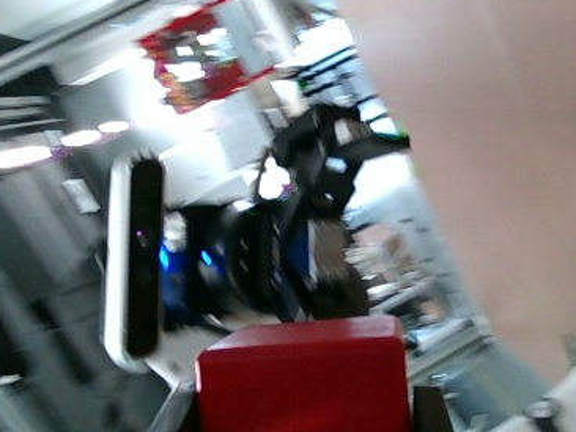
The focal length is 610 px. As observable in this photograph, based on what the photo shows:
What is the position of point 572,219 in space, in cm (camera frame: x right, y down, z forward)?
(39.1, 0.5, 80.1)

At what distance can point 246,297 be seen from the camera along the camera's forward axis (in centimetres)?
30.5

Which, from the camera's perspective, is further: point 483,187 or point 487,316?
point 487,316

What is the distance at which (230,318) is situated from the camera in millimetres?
315

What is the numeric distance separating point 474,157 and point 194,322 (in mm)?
840

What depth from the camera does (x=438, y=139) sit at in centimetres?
119.2

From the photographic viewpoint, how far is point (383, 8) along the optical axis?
1110 millimetres

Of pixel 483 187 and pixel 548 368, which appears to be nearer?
pixel 483 187

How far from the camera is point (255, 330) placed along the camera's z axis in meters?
0.175

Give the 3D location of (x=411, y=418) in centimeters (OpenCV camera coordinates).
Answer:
(2.9, 4.8, 14.3)

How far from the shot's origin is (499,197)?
102.4 centimetres

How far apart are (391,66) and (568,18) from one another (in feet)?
2.277

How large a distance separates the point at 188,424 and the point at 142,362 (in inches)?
6.63

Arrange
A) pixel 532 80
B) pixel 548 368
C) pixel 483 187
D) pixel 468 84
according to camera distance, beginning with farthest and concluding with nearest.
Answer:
pixel 548 368
pixel 483 187
pixel 468 84
pixel 532 80

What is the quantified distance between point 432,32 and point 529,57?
27.8 cm

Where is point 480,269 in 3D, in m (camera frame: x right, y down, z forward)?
(0.455, 0.126, 1.399)

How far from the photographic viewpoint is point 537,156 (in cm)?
80.6

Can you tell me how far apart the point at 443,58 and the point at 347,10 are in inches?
18.75

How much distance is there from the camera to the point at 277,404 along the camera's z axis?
0.145 meters

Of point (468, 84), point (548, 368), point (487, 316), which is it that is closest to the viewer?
point (468, 84)

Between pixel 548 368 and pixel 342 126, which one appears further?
pixel 548 368

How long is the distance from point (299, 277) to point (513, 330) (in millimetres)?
1250

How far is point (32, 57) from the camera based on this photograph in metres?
1.376
